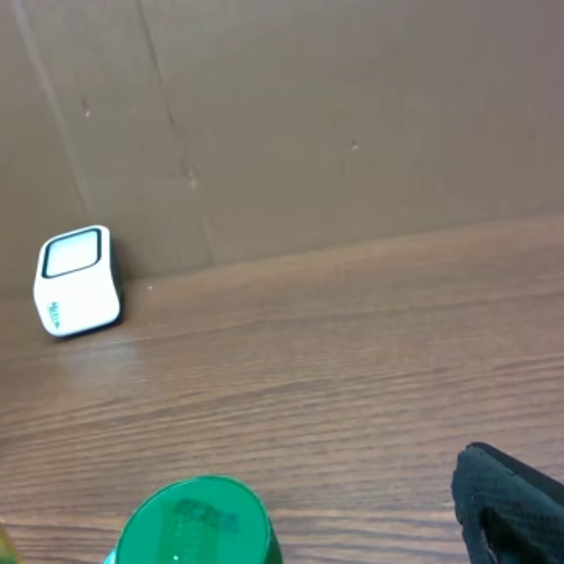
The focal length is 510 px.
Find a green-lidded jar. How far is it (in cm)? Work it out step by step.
Pixel: (201, 524)
Edges: (129, 520), (270, 520)
Span in pixels = 270 - 129 = 141 px
True span ≈ 6.2 cm
Depth = focal length × true span / span in pixels = 510 × 6.2 / 141 = 22.4 cm
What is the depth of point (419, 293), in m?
0.475
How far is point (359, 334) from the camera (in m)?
0.443
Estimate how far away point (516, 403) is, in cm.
32.8
